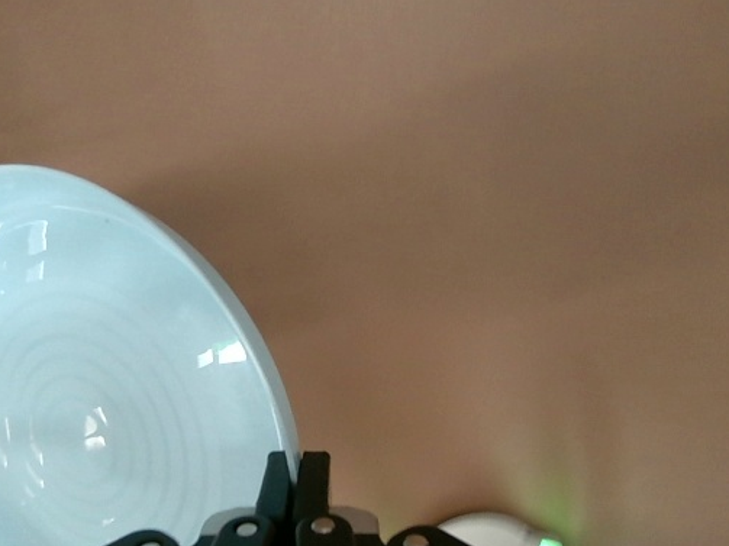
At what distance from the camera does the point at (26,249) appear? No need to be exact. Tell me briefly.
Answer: Maybe 17 cm.
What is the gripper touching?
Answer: The rim of a dish
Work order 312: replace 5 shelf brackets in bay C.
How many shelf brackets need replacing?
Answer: The work order calls for 5 shelf brackets to be replaced.
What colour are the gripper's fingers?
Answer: The gripper's fingers are black.
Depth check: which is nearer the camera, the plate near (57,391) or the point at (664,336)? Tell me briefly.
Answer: Closer: the plate near (57,391)
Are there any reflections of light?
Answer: Yes, there are bright reflections on the shiny dish.
